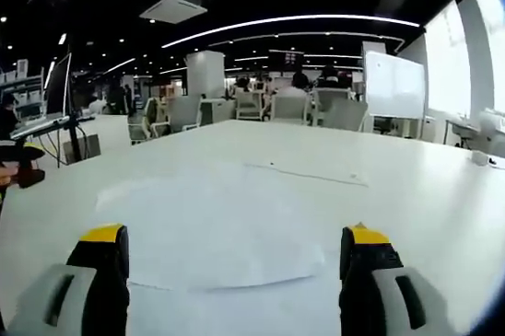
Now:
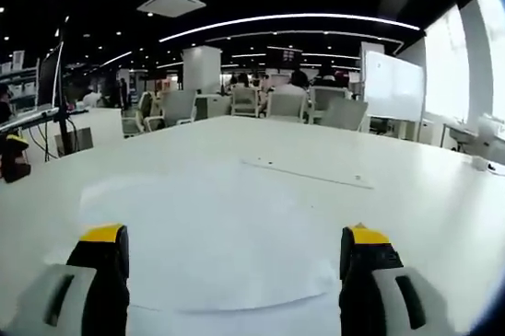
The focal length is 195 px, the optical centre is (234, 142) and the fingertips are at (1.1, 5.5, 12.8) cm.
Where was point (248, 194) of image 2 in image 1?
[250, 193]
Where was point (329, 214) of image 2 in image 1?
[329, 213]
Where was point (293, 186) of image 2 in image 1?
[293, 185]
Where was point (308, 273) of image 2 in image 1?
[303, 261]
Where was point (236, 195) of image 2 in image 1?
[239, 194]
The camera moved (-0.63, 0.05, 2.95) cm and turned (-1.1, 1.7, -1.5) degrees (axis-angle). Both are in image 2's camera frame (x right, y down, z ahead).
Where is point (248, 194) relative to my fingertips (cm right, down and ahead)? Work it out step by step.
Same point in image 1: (250, 193)
Lens distortion: small
Corrected for the turn = (250, 193) rotated by (1.1, -1.7, 1.5) degrees = (243, 189)
Disparity in x = 243 - 248 = -5 px, too small to triangulate
Estimated depth ≈ 30.6 cm
Right of the camera ≈ 2.2 cm
Down from the camera ≈ 8.4 cm
From the fingertips = (right, down, depth) - fingertips = (2.2, 8.4, 30.6) - (1.1, 5.5, 12.8) = (1.1, 2.9, 17.8) cm
If I closed now, would that point be between the fingertips? no
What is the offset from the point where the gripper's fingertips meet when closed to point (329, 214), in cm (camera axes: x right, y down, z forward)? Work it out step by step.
Same point in image 1: (329, 213)
Lens distortion: too large to triangulate
Estimated depth ≈ 24.4 cm
Right of the camera ≈ 13.8 cm
Down from the camera ≈ 10.3 cm
From the fingertips = (right, down, depth) - fingertips = (13.8, 10.3, 24.4) - (1.1, 5.5, 12.8) = (12.7, 4.8, 11.6) cm
If I closed now, would that point be between the fingertips? no
